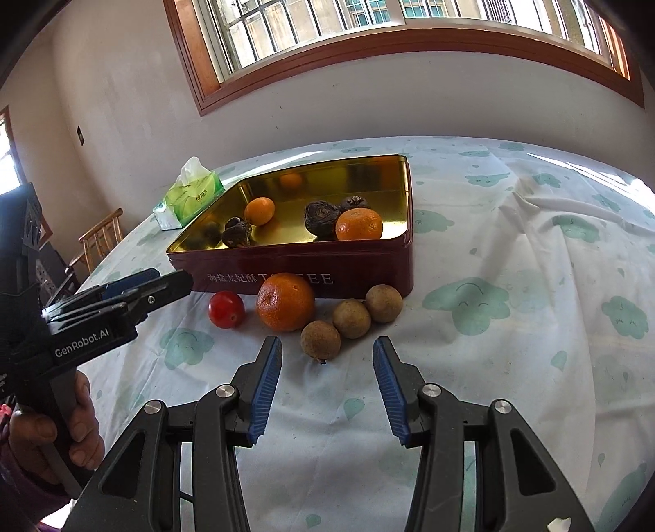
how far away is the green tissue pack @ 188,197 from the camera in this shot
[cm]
Depth: 39.9 centimeters.
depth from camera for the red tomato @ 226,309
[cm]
Depth: 18.0 centimeters.
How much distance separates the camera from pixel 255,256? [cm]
It's 18.1 centimeters away.
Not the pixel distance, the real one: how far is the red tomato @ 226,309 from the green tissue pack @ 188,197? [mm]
They're about 332 millimeters apart.
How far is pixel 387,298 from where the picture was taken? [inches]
The camera is 6.0 inches from pixel 387,298.
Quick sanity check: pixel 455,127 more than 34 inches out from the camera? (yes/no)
No
